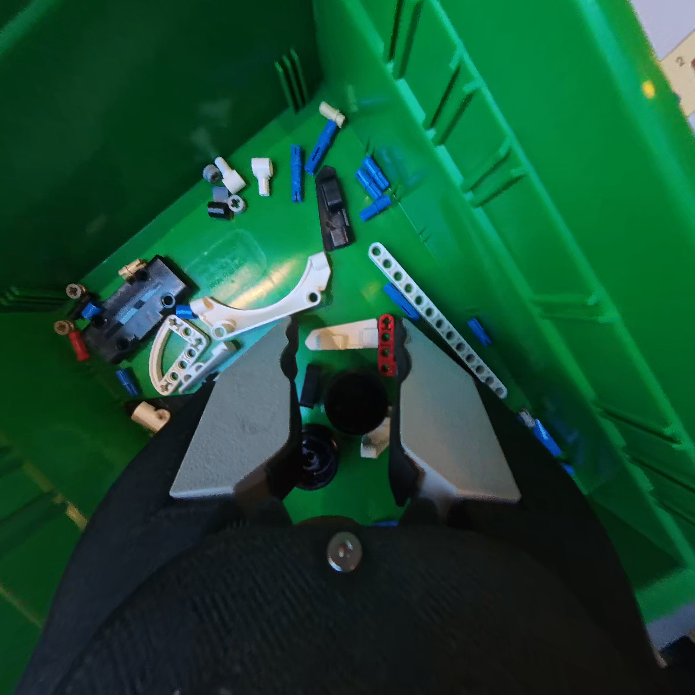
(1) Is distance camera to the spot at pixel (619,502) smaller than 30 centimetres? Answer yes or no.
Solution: Yes
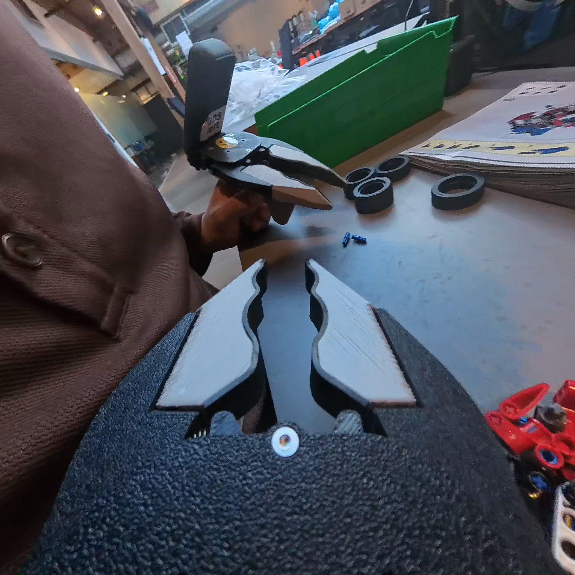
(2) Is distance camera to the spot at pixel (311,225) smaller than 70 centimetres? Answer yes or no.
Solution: Yes
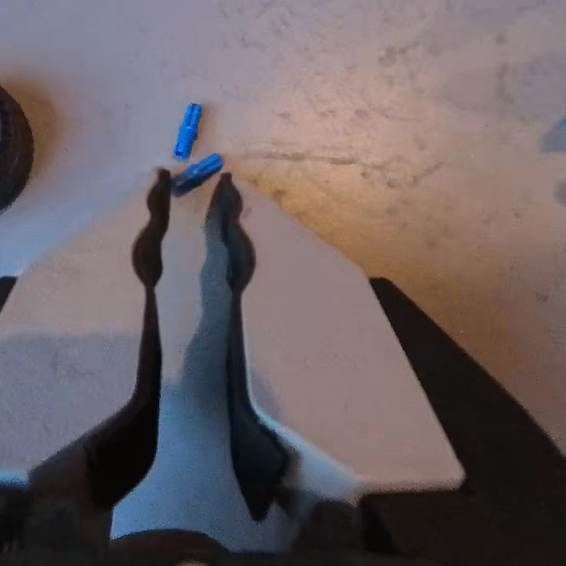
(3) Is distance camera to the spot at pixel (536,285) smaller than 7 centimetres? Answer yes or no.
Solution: No
